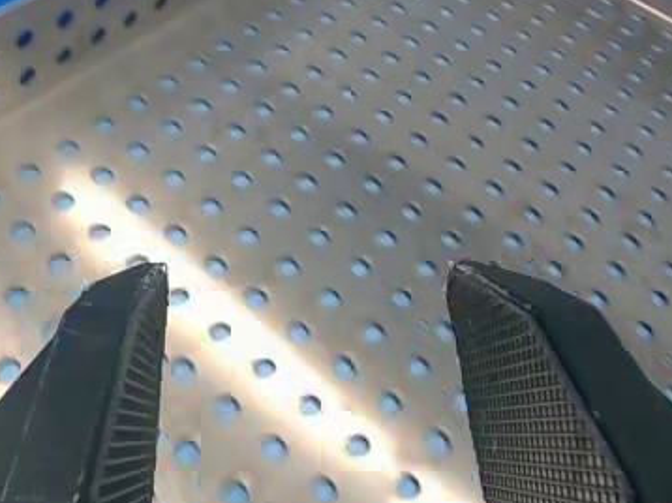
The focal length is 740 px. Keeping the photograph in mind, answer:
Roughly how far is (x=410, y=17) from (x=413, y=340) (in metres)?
0.15

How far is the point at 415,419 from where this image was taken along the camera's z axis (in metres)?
0.20

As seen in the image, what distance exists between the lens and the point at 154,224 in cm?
21.7

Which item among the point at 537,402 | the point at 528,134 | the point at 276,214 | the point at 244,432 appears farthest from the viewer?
the point at 528,134

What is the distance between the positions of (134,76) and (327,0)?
0.10m

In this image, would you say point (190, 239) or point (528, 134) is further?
point (528, 134)

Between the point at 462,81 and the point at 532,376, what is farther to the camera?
the point at 462,81

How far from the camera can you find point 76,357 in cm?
7.2

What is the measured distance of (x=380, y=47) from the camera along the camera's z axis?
29.5 centimetres

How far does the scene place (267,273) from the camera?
0.22 metres

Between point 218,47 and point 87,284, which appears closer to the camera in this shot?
point 87,284

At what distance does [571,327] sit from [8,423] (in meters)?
0.06

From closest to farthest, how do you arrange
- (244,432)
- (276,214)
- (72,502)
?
1. (72,502)
2. (244,432)
3. (276,214)

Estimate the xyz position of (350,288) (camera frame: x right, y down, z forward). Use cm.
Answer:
(0.4, 1.1, 22.4)

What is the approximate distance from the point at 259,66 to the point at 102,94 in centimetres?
6.2

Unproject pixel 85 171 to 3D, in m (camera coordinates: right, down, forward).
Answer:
(-0.078, -0.025, 0.221)

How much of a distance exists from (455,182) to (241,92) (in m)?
0.08

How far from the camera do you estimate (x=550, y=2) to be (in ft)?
1.13

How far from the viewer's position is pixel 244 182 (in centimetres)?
23.8

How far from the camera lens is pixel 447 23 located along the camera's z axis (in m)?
0.32

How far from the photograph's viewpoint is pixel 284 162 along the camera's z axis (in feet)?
0.81

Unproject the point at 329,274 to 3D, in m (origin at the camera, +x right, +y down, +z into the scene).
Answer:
(-0.003, 0.007, 0.225)

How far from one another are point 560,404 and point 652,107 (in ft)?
0.90
